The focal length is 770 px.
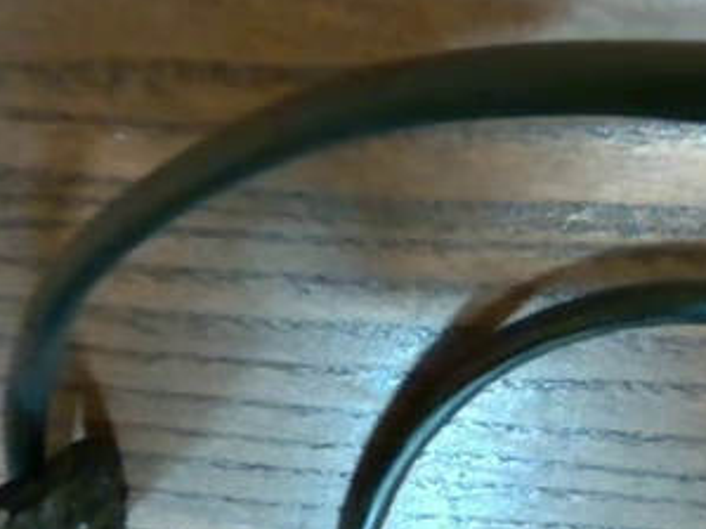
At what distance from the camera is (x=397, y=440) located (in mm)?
96

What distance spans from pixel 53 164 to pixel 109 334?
2.1cm

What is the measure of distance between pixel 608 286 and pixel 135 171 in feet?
0.172

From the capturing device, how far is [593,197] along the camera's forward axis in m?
0.078

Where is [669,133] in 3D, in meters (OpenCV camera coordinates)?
(0.032, -0.013, 0.074)

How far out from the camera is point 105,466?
0.319 ft

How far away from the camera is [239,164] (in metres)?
0.078

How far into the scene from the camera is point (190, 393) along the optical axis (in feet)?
0.314

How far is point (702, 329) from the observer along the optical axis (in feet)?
0.279

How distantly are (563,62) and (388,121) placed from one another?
18 millimetres

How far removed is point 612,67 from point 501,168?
0.016 meters

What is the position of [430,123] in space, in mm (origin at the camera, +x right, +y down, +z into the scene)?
(8, -14, 75)

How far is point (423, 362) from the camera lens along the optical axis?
0.296 feet

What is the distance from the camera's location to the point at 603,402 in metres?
0.091

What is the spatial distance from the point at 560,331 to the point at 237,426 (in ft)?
0.135

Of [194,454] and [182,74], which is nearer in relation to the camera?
[182,74]

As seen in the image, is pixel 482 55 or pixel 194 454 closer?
pixel 482 55

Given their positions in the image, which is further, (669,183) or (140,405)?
(140,405)

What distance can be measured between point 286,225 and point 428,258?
0.62 inches

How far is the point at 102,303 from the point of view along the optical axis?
0.090m

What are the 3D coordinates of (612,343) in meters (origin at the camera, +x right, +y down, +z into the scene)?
(0.030, 0.009, 0.087)
